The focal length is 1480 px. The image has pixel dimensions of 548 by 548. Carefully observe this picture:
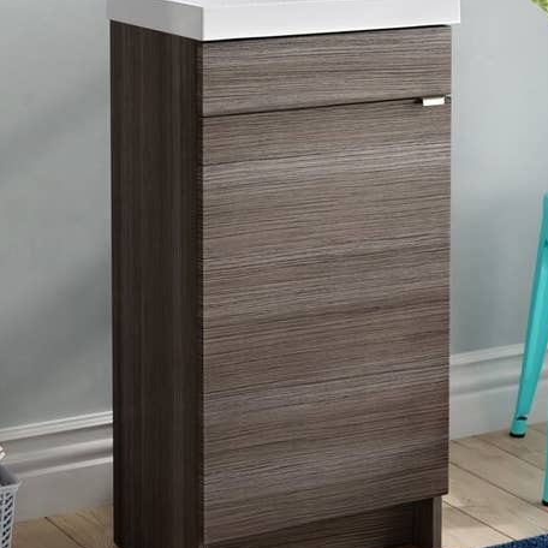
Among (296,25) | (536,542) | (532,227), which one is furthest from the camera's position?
(532,227)

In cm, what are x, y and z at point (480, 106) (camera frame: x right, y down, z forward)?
(42, -34, 300)

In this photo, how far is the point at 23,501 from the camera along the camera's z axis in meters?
2.68

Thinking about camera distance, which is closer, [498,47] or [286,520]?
[286,520]

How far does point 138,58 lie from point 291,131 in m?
0.28

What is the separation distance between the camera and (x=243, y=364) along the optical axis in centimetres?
227

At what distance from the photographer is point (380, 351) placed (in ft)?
7.84

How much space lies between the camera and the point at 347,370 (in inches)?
93.2

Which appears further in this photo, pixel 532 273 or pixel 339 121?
pixel 532 273

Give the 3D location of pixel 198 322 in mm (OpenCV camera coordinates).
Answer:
(-113, 73, 2224)

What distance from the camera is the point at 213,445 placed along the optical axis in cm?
228

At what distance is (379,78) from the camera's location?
2270mm

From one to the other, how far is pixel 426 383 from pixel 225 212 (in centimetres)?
49

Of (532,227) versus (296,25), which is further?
(532,227)

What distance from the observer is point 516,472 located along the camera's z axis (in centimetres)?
292

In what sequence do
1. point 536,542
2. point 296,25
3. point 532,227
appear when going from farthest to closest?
point 532,227, point 536,542, point 296,25

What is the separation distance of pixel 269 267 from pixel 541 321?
887 millimetres

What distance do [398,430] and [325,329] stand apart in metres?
0.24

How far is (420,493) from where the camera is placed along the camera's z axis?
2493 mm

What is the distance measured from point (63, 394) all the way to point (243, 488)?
1.71 feet

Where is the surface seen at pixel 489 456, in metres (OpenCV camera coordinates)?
(0.44, 0.37, 3.01)

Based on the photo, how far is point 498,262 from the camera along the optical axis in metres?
3.11

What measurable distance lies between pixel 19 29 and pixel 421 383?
90cm
